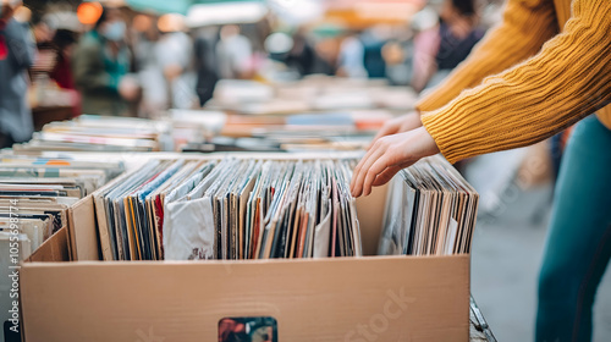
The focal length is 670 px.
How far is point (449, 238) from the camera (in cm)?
102.0
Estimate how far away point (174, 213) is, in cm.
101.0
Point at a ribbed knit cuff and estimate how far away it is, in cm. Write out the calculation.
Position in the image: (441, 133)
Endpoints: (429, 111), (456, 160)
Size in pixels = √((456 − 429)² + (160 − 111)²) = 56 px
True size ≈ 8.5 cm
Depth = focal length × true size ÷ size in pixels = 670 × 8.5 ÷ 56 = 101.7 cm
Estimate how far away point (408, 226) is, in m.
1.07
